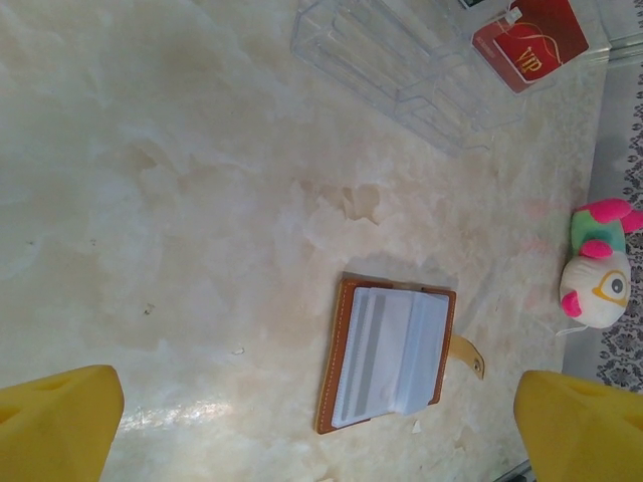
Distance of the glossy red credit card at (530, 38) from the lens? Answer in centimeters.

I'd estimate 26.7 centimeters.

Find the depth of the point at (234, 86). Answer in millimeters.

I'd estimate 198 millimeters.

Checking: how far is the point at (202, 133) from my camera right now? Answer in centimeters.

18.9 centimeters from the camera.

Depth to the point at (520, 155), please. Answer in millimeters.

Approximately 460 millimeters.

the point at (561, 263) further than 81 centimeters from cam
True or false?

false

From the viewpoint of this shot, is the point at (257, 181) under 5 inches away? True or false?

false

